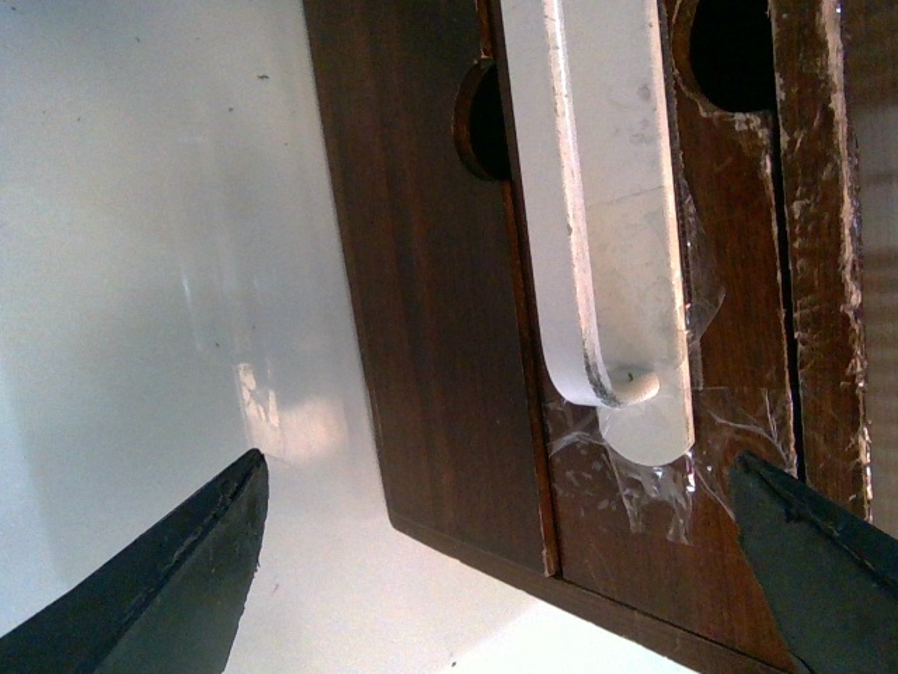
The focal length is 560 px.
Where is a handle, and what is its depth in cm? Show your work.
Pixel: (597, 176)
Edge pixels: (530, 237), (676, 223)
Span in the image = √((676 − 530)² + (237 − 223)²) = 147 px
True span ≈ 3.6 cm
Distance = focal length × true span / span in the image = 560 × 3.6 / 147 = 13.7 cm
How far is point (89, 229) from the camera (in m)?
0.213
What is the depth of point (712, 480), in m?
0.146
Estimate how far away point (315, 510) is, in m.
0.271
